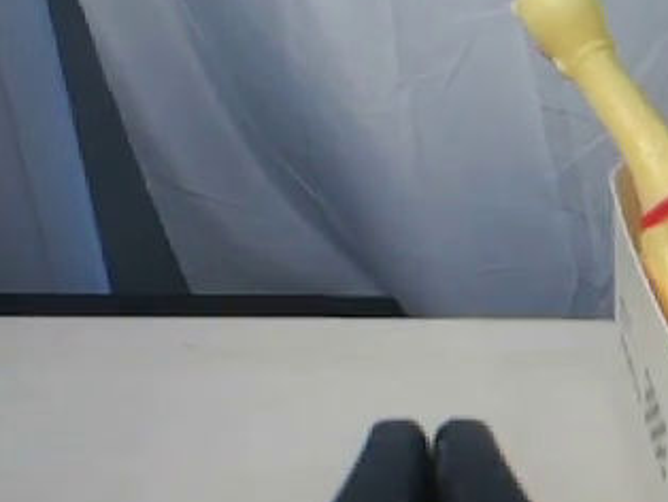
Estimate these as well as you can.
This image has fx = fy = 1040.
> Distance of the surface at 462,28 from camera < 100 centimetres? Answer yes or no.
yes
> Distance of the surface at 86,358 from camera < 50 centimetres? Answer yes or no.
no
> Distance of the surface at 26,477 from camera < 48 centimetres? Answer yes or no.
no
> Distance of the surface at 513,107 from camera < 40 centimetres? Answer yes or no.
no
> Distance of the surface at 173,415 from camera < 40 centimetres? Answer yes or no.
no
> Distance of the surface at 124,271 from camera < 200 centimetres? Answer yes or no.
yes
